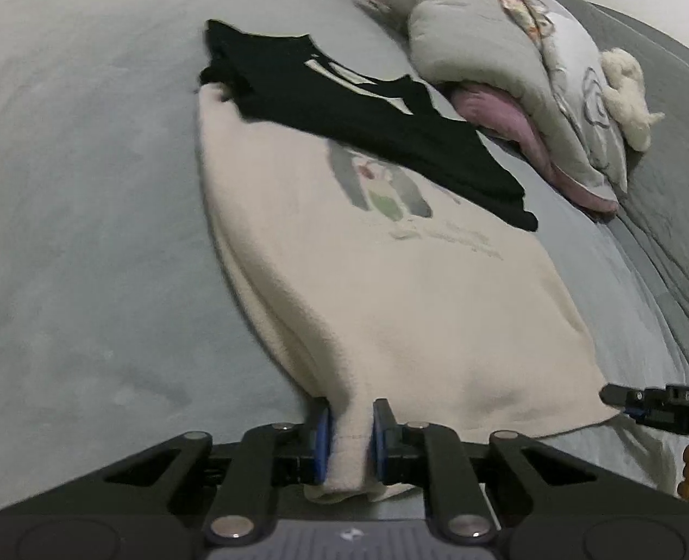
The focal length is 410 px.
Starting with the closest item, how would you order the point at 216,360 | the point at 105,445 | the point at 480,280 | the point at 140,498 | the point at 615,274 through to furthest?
the point at 140,498 < the point at 105,445 < the point at 216,360 < the point at 480,280 < the point at 615,274

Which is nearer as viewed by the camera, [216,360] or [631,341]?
[216,360]

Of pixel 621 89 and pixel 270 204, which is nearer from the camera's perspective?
pixel 270 204

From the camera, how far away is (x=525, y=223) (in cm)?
43.1

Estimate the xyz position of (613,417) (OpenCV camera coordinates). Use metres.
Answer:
(0.254, 0.124, 0.302)

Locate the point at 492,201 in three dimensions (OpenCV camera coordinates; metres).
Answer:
(0.158, -0.086, 0.408)

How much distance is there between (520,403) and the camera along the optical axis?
22.8 cm

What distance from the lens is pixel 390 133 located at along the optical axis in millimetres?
357

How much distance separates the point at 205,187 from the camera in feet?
0.662

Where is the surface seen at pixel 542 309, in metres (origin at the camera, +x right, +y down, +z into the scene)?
(0.175, 0.023, 0.326)

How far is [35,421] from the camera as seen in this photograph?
0.325ft

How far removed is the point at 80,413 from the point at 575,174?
0.900 meters

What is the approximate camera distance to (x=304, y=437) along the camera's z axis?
105mm

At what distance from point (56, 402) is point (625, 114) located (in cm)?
104.3

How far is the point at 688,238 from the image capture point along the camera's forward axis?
0.674 meters

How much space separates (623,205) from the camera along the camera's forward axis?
842 mm

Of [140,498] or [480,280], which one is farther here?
[480,280]

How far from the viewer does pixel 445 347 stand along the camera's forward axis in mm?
215

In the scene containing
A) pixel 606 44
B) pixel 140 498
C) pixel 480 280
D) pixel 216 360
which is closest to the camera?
pixel 140 498

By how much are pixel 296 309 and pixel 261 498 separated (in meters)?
0.110

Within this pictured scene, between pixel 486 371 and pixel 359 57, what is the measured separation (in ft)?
1.765

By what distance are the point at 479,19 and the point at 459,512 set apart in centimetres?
86.1

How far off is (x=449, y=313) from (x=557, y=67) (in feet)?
2.349
